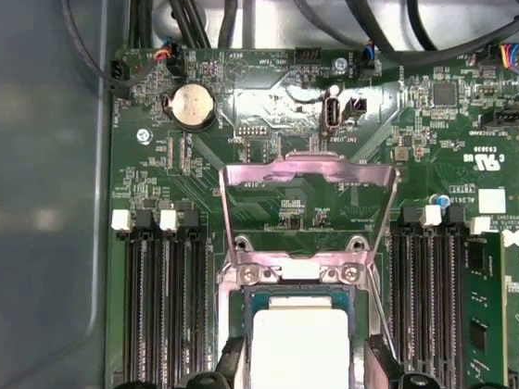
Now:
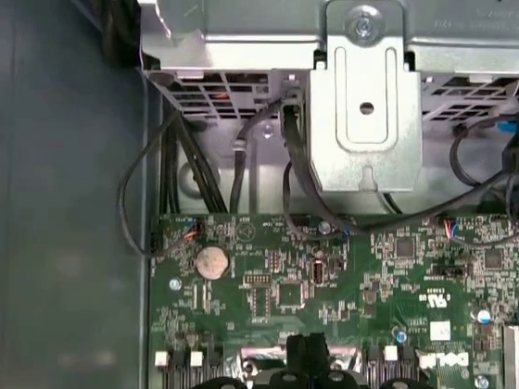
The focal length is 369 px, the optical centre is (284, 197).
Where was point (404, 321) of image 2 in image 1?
[445, 188]
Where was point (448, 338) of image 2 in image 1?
[502, 211]
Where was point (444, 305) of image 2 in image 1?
[496, 168]
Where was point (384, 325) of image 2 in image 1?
[418, 192]
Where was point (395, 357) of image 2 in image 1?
[438, 221]
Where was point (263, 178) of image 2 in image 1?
[260, 20]
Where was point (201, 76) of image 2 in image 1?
out of view
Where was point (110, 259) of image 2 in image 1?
[42, 48]
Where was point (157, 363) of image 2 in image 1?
[115, 226]
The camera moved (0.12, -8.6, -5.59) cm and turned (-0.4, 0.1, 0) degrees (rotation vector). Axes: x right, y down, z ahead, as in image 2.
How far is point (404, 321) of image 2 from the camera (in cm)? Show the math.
In image 1: (445, 188)
Lens distortion: small
Without the rotation = (445, 188) rotated by (0.4, -0.1, 0) degrees = (444, 185)
Parallax in y = 185 - 321 = -136 px
Pixels from centre = 185 - 197 = -12 px
Depth = (focal length * move down - pixels from centre * move ahead) / parallax = (369 * (-8.6) - (-12) * (-5.59)) / (-136) = (-3173.4 - 67.08) / (-136) = -3240.48 / (-136) = 23.8 cm
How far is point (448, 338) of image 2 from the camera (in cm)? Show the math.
In image 1: (502, 211)
Lens distortion: small
Without the rotation = (502, 211) rotated by (0.4, -0.1, 0) degrees = (501, 208)
Parallax in y = 208 - 338 = -130 px
Pixels from centre = 208 - 197 = 11 px
Depth = (focal length * move down - pixels from centre * move ahead) / parallax = (369 * (-8.6) - 11 * (-5.59)) / (-130) = (-3173.4 - (-61.49)) / (-130) = -3111.91 / (-130) = 23.9 cm
